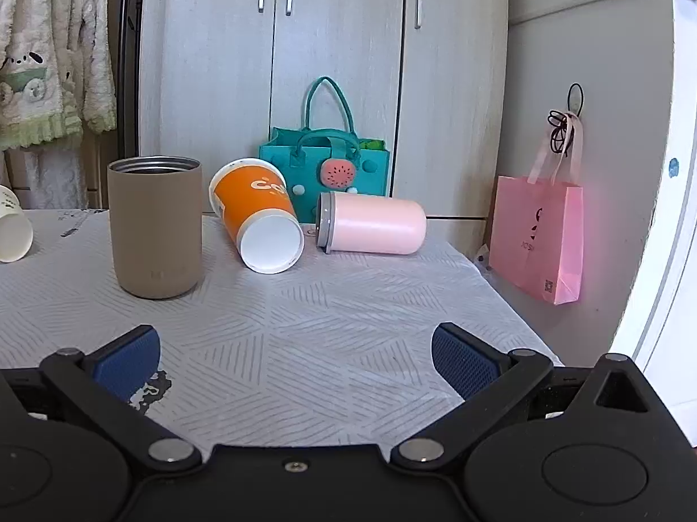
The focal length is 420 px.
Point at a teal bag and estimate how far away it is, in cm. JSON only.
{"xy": [324, 171], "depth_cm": 92.7}
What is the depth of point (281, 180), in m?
0.463
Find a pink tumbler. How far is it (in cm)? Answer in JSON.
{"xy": [369, 223], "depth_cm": 42.8}
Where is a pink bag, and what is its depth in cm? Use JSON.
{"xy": [537, 233], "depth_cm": 88.8}
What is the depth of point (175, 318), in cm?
29.8
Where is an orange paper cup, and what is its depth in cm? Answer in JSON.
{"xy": [258, 213], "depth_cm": 37.2}
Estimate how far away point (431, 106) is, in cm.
112.9
